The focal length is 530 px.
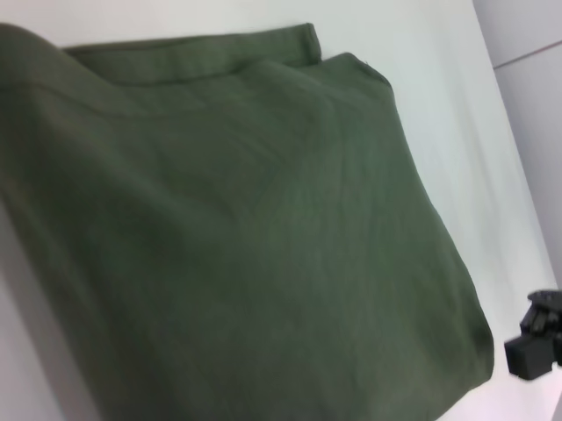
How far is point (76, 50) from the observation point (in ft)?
0.661

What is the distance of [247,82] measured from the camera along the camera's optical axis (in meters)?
0.277

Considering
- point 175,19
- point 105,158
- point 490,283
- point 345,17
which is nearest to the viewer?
point 105,158

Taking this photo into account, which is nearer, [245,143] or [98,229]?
[98,229]

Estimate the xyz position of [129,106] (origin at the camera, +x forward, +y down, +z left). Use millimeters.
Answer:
(213, -43, 58)

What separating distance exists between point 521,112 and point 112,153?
66.5 cm

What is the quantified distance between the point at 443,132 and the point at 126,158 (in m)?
0.370

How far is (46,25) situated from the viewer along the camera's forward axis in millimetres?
195

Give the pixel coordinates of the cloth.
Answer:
(245,246)

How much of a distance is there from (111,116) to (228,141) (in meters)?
0.059

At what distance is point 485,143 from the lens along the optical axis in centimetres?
59.9

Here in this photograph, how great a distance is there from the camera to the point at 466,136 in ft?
1.816

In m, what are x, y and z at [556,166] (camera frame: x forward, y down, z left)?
(0.715, -0.063, -0.372)

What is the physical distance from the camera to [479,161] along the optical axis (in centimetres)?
56.5

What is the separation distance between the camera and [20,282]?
0.166 metres

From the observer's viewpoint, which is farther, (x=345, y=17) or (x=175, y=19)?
(x=345, y=17)

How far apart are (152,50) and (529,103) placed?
2.061 ft

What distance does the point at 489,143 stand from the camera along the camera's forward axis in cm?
61.5
